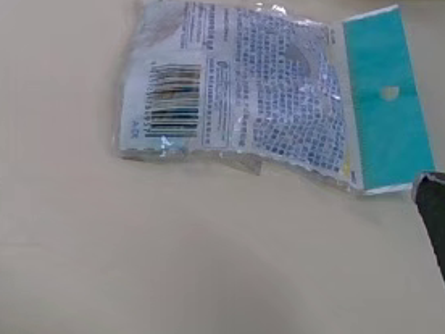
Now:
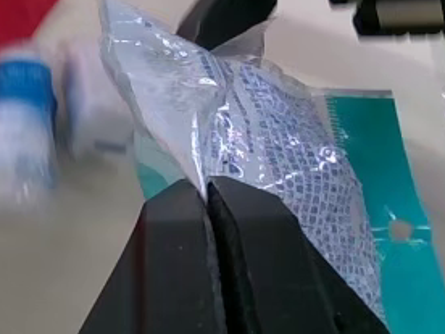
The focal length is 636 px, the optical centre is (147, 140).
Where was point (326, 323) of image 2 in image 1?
on the gripper
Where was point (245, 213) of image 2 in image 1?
on the gripper
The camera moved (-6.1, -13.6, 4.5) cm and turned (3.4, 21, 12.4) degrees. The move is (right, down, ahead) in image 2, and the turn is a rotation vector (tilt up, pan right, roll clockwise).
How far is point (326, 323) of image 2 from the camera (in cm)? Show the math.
In image 1: it moves with the camera, so can't triangulate
Depth by eye ≈ 6.2 cm
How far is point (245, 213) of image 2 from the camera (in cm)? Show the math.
In image 1: it moves with the camera, so can't triangulate
Depth by eye ≈ 8.0 cm
